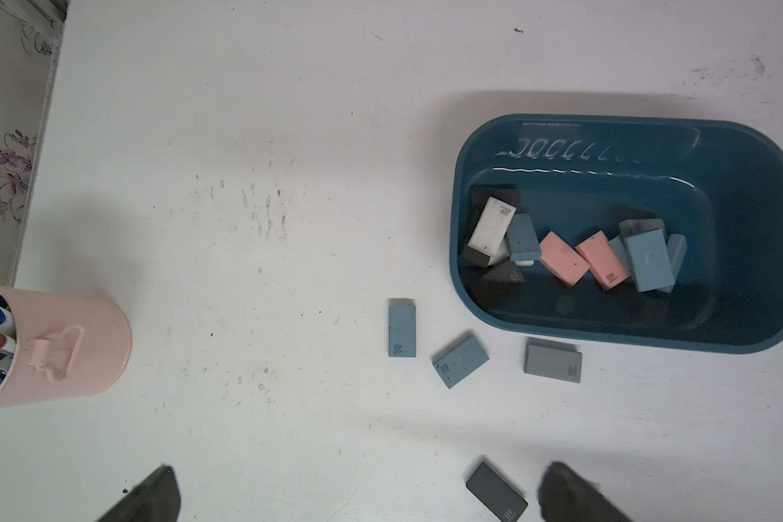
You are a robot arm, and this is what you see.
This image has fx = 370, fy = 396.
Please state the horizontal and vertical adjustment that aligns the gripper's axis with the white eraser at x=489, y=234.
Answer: The in-plane displacement from the gripper axis to the white eraser at x=489, y=234 amounts to 110mm right and 25mm down.
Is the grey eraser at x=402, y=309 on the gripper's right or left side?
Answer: Relative to the end effector, the grey eraser at x=402, y=309 falls on the right.
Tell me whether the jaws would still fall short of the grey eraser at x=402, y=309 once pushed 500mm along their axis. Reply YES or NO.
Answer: NO
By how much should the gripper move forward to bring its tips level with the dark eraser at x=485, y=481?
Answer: In the gripper's forward direction, the gap from the tips to the dark eraser at x=485, y=481 measures 141mm.
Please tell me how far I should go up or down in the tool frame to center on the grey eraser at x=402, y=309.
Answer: In the tool frame, the vertical correction needed to align with the grey eraser at x=402, y=309 is 90mm down.
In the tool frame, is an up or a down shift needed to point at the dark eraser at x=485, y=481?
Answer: In gripper coordinates, pointing straight at the dark eraser at x=485, y=481 requires the gripper to move down.
